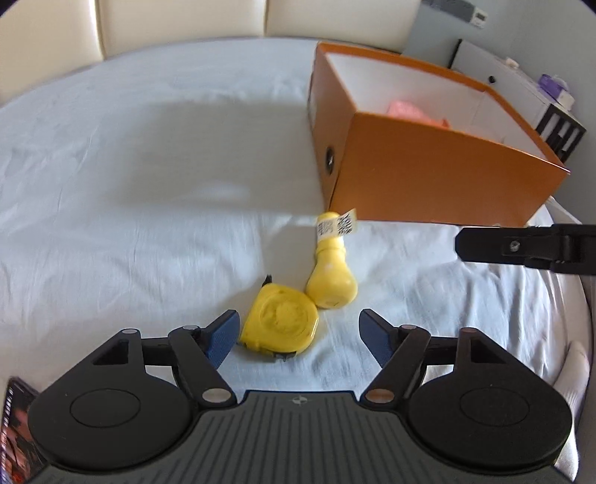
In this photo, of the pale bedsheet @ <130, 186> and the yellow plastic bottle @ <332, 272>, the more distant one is the pale bedsheet.
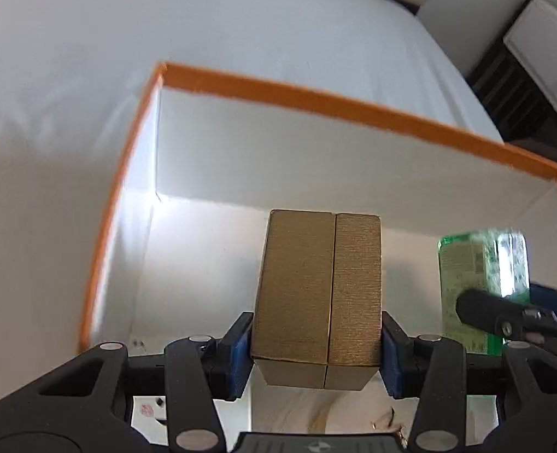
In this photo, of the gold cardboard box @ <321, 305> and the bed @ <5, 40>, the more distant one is the bed.
